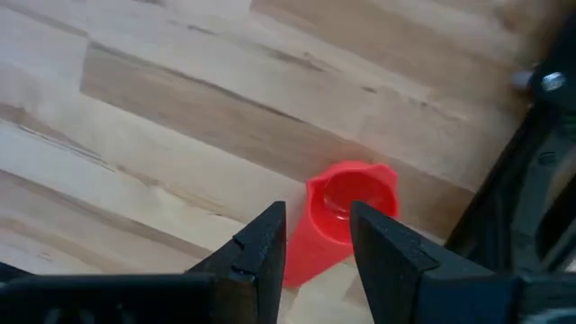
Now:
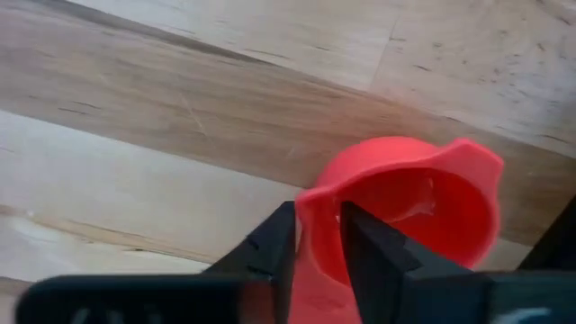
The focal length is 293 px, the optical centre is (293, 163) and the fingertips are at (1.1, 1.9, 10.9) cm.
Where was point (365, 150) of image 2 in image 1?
[340, 165]
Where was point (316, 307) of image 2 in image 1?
[310, 249]
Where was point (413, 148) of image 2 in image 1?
[360, 164]
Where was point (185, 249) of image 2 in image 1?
[244, 217]
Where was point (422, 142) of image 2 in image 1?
[365, 163]
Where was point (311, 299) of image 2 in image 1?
[309, 242]
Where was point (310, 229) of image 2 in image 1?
[310, 200]
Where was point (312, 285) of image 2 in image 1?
[309, 234]
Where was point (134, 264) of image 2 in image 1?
[213, 223]
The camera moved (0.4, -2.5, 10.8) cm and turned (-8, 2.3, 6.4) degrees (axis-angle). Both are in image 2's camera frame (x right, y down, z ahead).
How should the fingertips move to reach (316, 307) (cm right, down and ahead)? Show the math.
Same point in image 1: (310, 249)
Lens distortion: small
Without the rotation = (310, 249) rotated by (8, -2.3, -6.4) degrees = (305, 204)
Shift in y = 204 - 307 = -103 px
Pixels from centre = 204 - 163 = 41 px
Depth = (focal length · move down - pixels from centre · move ahead) / shift = (293 · (-2.5) - 41 · 10.8) / (-103) = (-732.5 - 442.8) / (-103) = -1175.3 / (-103) = 11.4 cm
Right of the camera = (x - centre x) · depth / focal length = (316 - 293) · 11.4 / 293 = 0.9 cm
Down from the camera = (y - centre y) · depth / focal length = (307 - 163) · 11.4 / 293 = 5.6 cm
From the fingertips = (right, down, depth) - fingertips = (0.9, 5.6, 11.4) - (1.1, 1.9, 10.9) = (-0.2, 3.7, 0.5) cm
Between the fingers? no
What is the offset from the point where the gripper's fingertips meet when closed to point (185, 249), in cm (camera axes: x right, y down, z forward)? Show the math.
Same point in image 1: (244, 217)
Lens distortion: small
Without the rotation = (244, 217) rotated by (8, -2.3, -6.4) degrees = (237, 182)
Shift in y = 182 - 249 = -67 px
Pixels from centre = 182 - 163 = 19 px
Depth = (focal length · move down - pixels from centre · move ahead) / shift = (293 · (-2.5) - 19 · 10.8) / (-67) = (-732.5 - 205.2) / (-67) = -937.7 / (-67) = 14.0 cm
Right of the camera = (x - centre x) · depth / focal length = (185 - 293) · 14.0 / 293 = -5.2 cm
Down from the camera = (y - centre y) · depth / focal length = (249 - 163) · 14.0 / 293 = 4.1 cm
From the fingertips = (right, down, depth) - fingertips = (-5.2, 4.1, 14.0) - (1.1, 1.9, 10.9) = (-6.3, 2.2, 3.1) cm
Between the fingers? no
